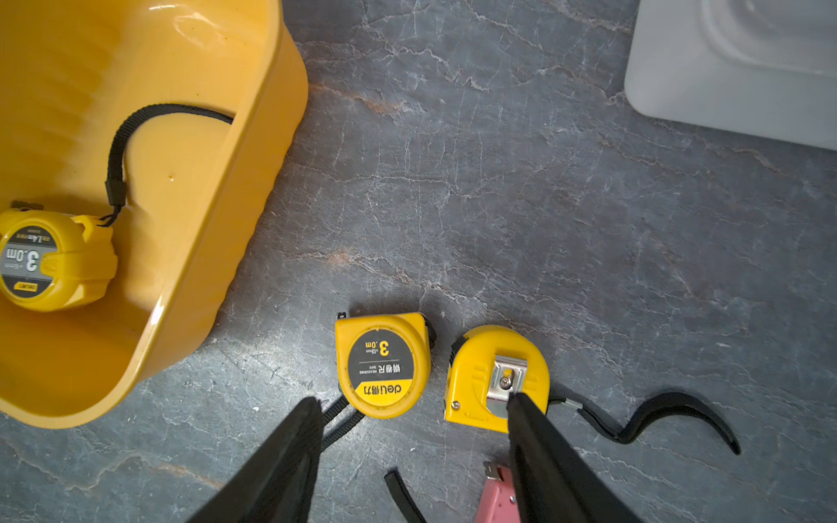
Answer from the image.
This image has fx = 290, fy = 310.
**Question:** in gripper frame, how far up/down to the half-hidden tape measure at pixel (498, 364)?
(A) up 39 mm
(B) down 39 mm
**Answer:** (B) down 39 mm

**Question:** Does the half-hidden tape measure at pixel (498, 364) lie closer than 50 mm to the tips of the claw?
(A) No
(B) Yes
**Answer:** (A) No

